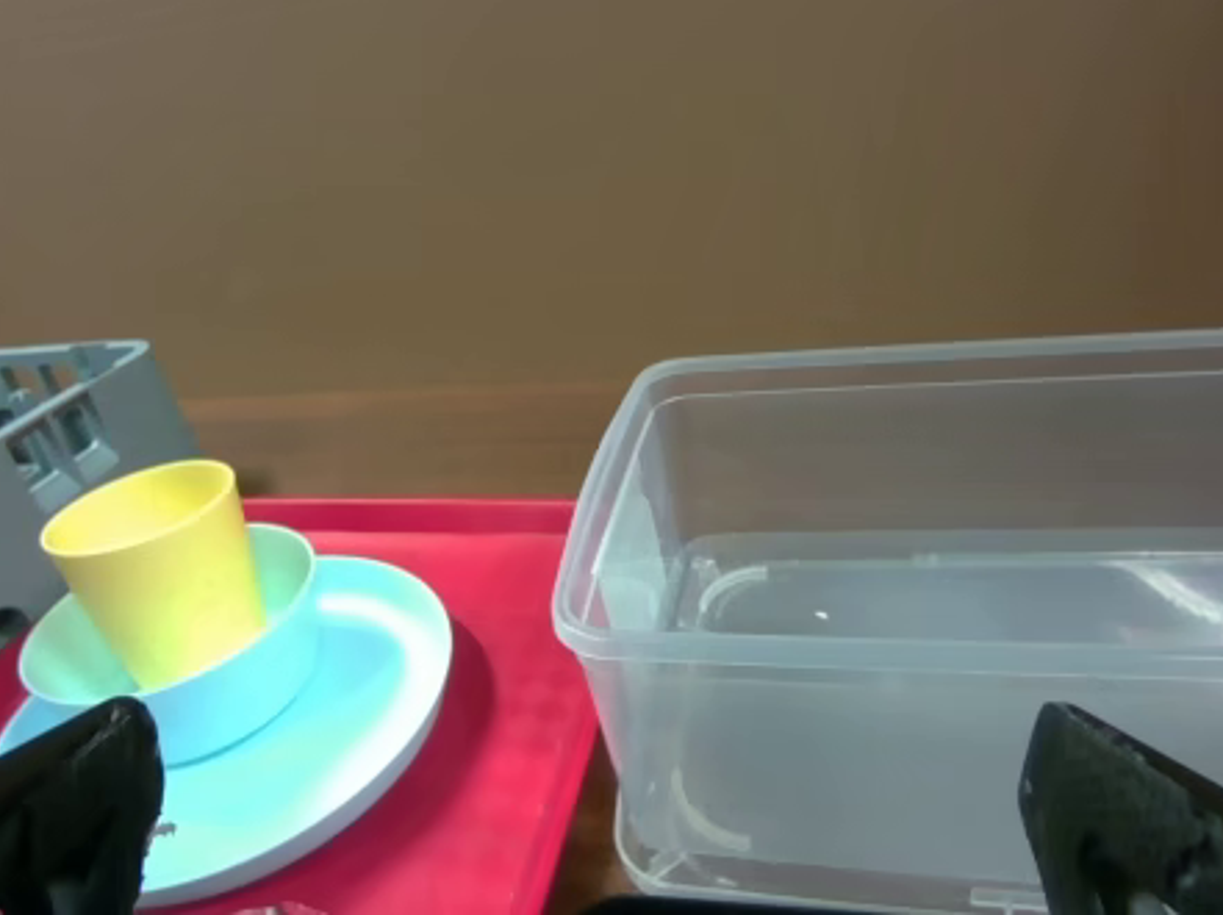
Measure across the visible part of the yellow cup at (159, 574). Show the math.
True size ~ 6.6 cm
Edge pixels: (83, 609), (245, 536)
Apparent size = sqrt((245 - 83)**2 + (609 - 536)**2) = 178 px
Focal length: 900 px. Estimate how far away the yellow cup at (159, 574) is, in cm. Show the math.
Distance from the camera = focal length * true size / apparent size = 900 * 6.6 / 178 = 33.4 cm
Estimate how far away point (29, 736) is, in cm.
35.9
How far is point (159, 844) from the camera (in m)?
0.314
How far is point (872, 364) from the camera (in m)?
0.356
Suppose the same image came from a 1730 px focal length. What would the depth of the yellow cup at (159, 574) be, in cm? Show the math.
Distance from the camera = focal length * true size / apparent size = 1730 * 6.6 / 178 = 64.1 cm
